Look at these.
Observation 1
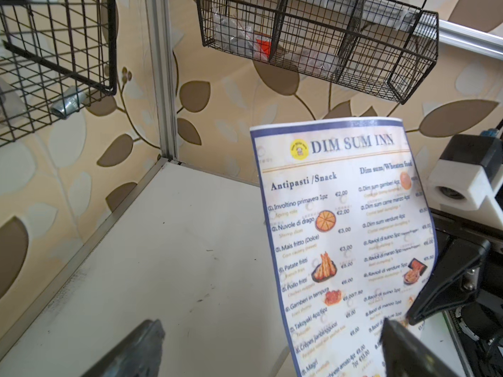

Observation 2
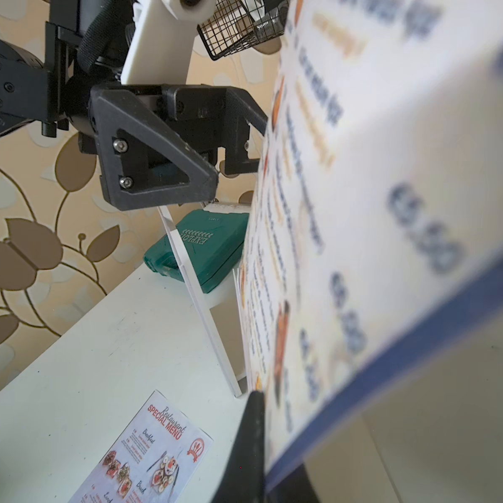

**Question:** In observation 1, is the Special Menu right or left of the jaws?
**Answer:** right

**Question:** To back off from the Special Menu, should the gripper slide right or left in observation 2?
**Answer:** right

